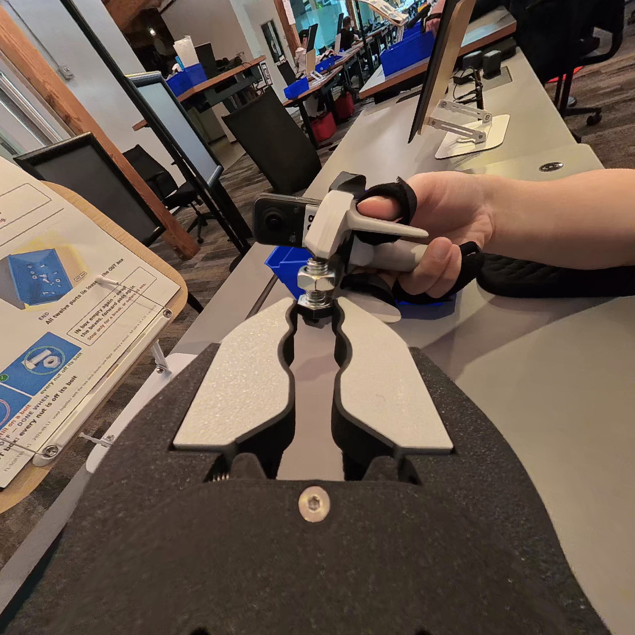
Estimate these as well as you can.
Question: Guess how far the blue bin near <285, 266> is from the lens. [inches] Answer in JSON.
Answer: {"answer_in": 17.3}

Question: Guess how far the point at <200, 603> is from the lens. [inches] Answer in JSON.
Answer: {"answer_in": 1.5}

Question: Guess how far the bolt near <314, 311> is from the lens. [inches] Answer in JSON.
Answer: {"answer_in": 4.8}

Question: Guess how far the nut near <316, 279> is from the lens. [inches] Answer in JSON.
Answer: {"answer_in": 4.5}

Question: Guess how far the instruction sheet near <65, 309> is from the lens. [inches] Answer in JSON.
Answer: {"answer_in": 12.6}

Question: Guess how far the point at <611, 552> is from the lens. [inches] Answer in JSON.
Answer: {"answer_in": 7.4}

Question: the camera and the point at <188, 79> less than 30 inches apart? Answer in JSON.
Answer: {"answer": false}

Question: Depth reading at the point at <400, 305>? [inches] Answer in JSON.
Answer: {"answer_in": 16.4}

